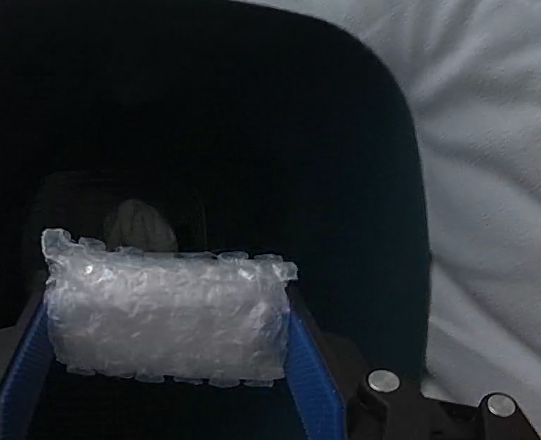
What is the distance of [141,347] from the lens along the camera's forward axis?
0.100 m

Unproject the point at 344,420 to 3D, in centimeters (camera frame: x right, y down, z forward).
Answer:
(1.6, 3.9, 7.8)

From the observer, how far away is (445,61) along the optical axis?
153 millimetres

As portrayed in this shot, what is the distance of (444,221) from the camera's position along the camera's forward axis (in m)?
0.177

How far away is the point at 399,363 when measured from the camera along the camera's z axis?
199mm

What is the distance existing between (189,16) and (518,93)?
0.412 ft

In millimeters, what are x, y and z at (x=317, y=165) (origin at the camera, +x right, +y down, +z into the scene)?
(27, -30, 242)

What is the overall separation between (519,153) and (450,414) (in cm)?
9.7

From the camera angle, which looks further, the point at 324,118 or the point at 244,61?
the point at 324,118

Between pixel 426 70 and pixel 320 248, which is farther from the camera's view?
pixel 320 248

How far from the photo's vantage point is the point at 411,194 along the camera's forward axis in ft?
0.628

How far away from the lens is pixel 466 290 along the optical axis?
16.9 centimetres

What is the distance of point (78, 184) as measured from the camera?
34.2 centimetres

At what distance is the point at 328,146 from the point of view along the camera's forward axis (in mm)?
226

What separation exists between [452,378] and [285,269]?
0.369 ft

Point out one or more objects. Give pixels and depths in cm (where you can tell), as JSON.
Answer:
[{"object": "pale mattress", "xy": [488, 33], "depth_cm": 13.1}, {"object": "dark bin", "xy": [148, 153]}, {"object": "bubble-wrap wad", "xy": [170, 323], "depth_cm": 10.3}]

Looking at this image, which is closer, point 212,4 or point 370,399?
point 370,399
